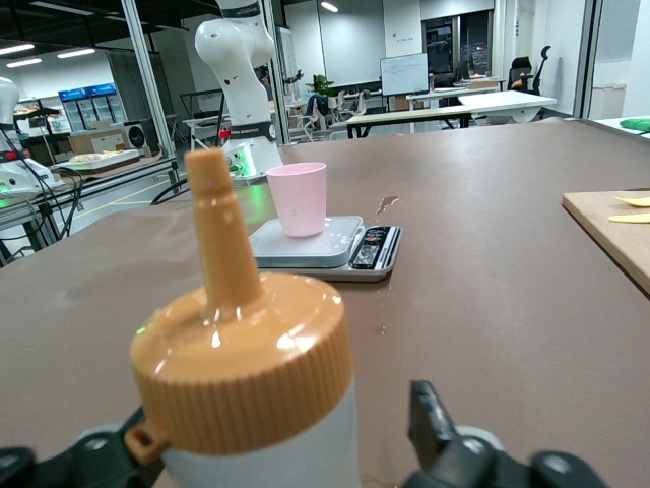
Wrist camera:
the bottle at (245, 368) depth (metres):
0.079
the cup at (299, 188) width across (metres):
0.064
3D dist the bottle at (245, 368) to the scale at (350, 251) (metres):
0.395
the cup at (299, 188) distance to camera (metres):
0.466
